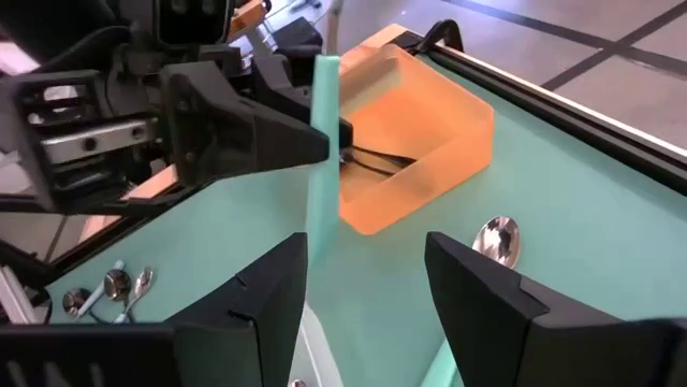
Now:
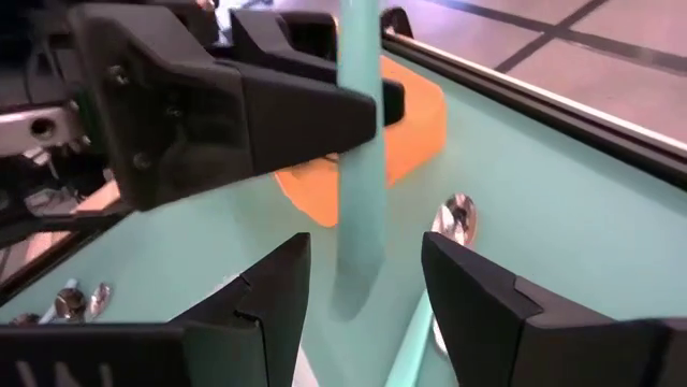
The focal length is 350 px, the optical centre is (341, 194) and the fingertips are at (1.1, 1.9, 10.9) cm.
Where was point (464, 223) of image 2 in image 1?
[507, 246]
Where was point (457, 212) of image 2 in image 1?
[502, 235]
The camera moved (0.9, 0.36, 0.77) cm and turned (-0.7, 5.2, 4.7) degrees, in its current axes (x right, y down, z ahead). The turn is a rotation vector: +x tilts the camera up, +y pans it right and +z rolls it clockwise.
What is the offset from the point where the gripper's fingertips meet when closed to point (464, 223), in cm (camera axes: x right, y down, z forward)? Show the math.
In image 1: (507, 246)
Lens distortion: small
Without the rotation = (507, 246) rotated by (0.7, -5.2, -4.7) degrees = (473, 228)
Shift in x = 473 − 464 = 9 px, too small to triangulate
Depth by eye ≈ 30.0 cm
Right of the camera = (x − centre x) × depth ÷ focal length = (464 − 341) × 30.0 ÷ 350 = 10.5 cm
Down from the camera = (y − centre y) × depth ÷ focal length = (223 − 194) × 30.0 ÷ 350 = 2.5 cm
From the fingertips = (right, down, depth) − fingertips = (10.5, 2.5, 30.0) − (1.1, 1.9, 10.9) = (9.4, 0.6, 19.1) cm
Between the fingers? no
